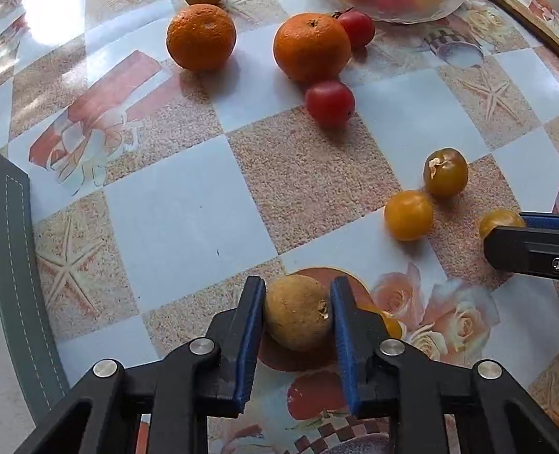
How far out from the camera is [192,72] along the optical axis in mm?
157

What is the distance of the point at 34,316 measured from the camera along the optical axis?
113 millimetres

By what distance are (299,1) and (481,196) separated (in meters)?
0.17

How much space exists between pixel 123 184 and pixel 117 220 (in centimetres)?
1.8

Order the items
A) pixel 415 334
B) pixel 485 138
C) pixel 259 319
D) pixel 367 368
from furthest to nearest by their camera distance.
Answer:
pixel 485 138 → pixel 415 334 → pixel 259 319 → pixel 367 368

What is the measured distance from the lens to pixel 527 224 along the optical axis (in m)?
0.12

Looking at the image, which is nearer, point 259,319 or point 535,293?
point 259,319

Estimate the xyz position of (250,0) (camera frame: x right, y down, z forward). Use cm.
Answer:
(-2.1, -14.8, 17.3)

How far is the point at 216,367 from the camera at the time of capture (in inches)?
2.97

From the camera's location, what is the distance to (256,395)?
0.12 meters

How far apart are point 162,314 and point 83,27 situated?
204 millimetres

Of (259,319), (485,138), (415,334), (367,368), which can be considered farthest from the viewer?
(485,138)

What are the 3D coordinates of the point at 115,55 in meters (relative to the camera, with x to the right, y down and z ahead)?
(-0.104, -0.103, 0.160)

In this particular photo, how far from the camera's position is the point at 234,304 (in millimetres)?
130

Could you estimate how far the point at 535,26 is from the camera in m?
0.17

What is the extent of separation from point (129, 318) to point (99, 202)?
5.7cm

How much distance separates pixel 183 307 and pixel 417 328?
10.2cm

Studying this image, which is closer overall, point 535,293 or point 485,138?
point 535,293

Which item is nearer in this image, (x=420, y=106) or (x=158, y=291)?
(x=158, y=291)

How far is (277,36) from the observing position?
137mm

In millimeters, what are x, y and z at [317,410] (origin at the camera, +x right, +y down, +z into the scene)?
(15, 78, 120)

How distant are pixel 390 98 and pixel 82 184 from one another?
0.552ft

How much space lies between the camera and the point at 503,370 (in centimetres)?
5.9
